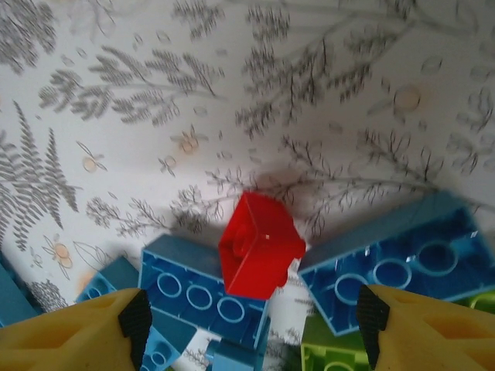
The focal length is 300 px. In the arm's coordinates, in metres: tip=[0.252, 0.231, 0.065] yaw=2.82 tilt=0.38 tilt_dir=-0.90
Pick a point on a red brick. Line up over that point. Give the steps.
Red brick: at (259, 243)
Where the gripper would land: (271, 266)
Error right in the image ~ -0.004 m
Error up in the image ~ 0.010 m
Image right, in the arm's axes = (cos(yaw), sin(yaw)) = (cos(2.82), sin(2.82)) = (-0.949, 0.316)
Image up, in the arm's axes = (-sin(yaw), cos(yaw)) = (-0.316, -0.949)
Move = error right * image right + error up * image up = -0.004 * (-0.949, 0.316) + 0.010 * (-0.316, -0.949) = (0.001, -0.011) m
Goal = tip + move = (0.252, 0.231) + (0.001, -0.011) = (0.253, 0.220) m
Length of the move = sqrt(0.001**2 + (-0.011)**2) = 0.011 m
Already lined up (within 0.02 m)? 0.011 < 0.02, so yes
